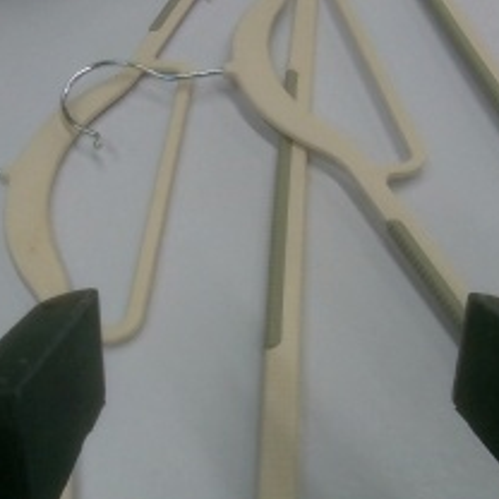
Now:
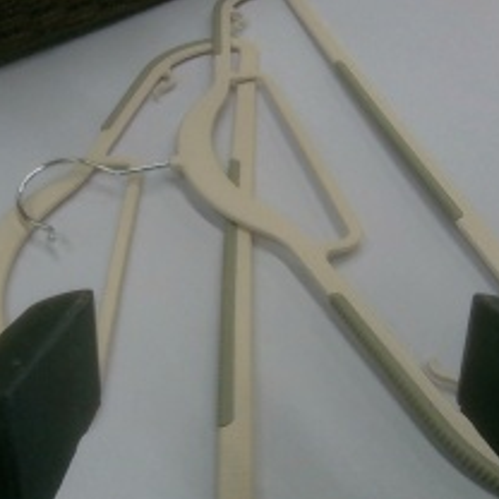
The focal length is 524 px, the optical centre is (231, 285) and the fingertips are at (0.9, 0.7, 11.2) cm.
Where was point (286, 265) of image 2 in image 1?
[342, 187]
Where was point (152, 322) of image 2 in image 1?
[200, 239]
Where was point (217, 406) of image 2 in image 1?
[264, 330]
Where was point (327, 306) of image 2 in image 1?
[384, 234]
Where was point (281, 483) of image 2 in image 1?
[327, 408]
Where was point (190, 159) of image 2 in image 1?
[245, 67]
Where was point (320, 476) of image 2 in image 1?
[367, 404]
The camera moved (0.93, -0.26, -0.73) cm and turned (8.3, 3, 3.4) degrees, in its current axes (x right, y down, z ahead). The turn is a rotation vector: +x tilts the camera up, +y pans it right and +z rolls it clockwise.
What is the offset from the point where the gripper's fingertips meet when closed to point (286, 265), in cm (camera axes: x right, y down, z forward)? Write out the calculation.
In image 1: (342, 187)
Lens distortion: small
Without the rotation = (342, 187) rotated by (-8.3, -3, -3.4) degrees = (308, 259)
Parallax in x = 308 − 286 = 22 px
Pixels from centre = 308 − 231 = 77 px
Depth = (focal length × move right − pixels from centre × move ahead) ÷ parallax = (524 × 0.93 − 77 × (-0.73)) ÷ 22 = (487.32 − (-56.21)) ÷ 22 = 543.53 ÷ 22 = 24.7 cm
Right of the camera = (x − centre x) × depth ÷ focal length = (286 − 231) × 24.7 ÷ 524 = 2.6 cm
Down from the camera = (y − centre y) × depth ÷ focal length = (265 − 285) × 24.7 ÷ 524 = -0.9 cm
From the fingertips = (right, down, depth) − fingertips = (2.6, -0.9, 24.7) − (0.9, 0.7, 11.2) = (1.7, -1.6, 13.5) cm
Between the fingers? no
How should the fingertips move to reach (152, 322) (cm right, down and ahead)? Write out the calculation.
In image 1: (200, 239)
Lens distortion: small
Without the rotation = (200, 239) rotated by (-8.3, -3, -3.4) degrees = (172, 318)
Parallax in x = 172 − 152 = 20 px
Pixels from centre = 172 − 231 = -59 px
Depth = (focal length × move right − pixels from centre × move ahead) ÷ parallax = (524 × 0.93 − (-59) × (-0.73)) ÷ 20 = (487.32 − 43.07) ÷ 20 = 444.25 ÷ 20 = 22.2 cm
Right of the camera = (x − centre x) × depth ÷ focal length = (152 − 231) × 22.2 ÷ 524 = -3.3 cm
Down from the camera = (y − centre y) × depth ÷ focal length = (322 − 285) × 22.2 ÷ 524 = 1.6 cm
From the fingertips = (right, down, depth) − fingertips = (-3.3, 1.6, 22.2) − (0.9, 0.7, 11.2) = (-4.2, 0.9, 11.0) cm
Between the fingers? no
